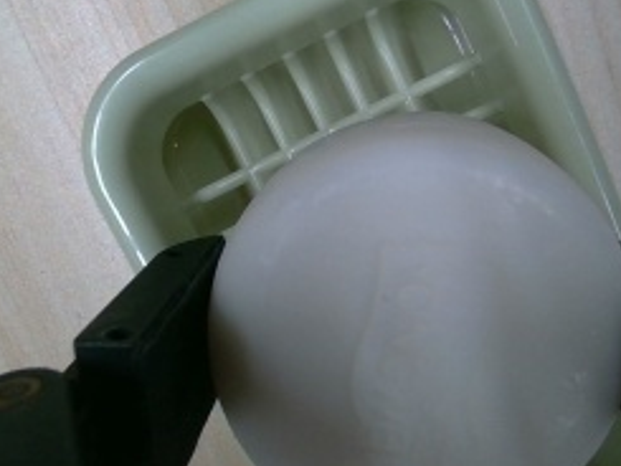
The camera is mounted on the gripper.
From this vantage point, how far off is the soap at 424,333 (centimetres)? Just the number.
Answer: 7.0
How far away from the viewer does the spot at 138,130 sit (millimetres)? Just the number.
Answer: 95
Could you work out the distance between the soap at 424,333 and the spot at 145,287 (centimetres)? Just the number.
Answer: 3.9
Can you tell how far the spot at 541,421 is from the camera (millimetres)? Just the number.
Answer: 72
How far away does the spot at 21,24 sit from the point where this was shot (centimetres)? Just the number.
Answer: 12.6
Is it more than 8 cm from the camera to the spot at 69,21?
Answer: Yes.
